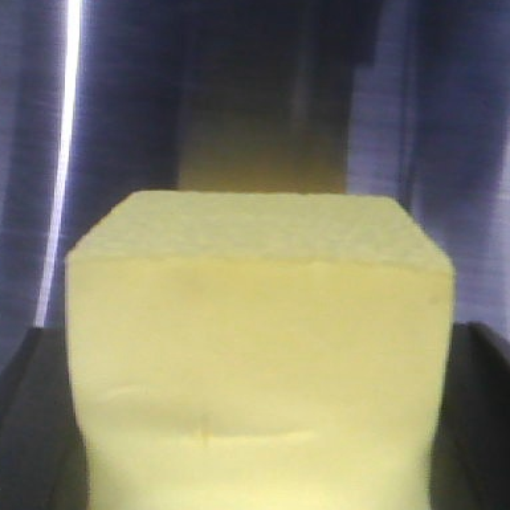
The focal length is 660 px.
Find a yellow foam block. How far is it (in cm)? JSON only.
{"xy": [260, 337], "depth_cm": 8.1}
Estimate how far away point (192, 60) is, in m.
0.187
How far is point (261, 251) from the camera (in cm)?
8.2
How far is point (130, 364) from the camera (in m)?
0.082
